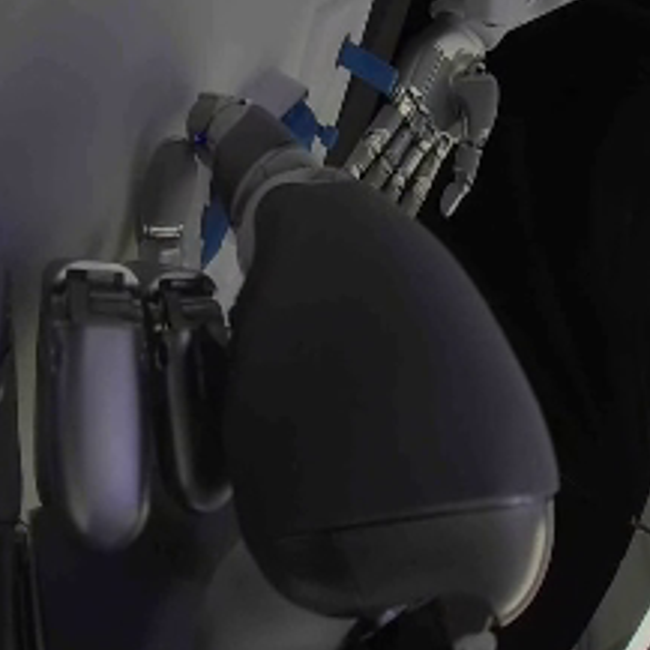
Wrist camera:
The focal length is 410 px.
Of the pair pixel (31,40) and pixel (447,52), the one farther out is pixel (447,52).
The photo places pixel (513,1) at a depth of 323 mm.
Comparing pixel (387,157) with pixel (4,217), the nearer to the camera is pixel (4,217).
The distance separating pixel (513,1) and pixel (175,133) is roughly 362 mm.
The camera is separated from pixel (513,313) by 908 mm.
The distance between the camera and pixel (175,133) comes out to 132 mm.
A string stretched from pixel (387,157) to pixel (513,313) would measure 624 mm.
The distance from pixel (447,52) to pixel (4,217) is 427 mm.
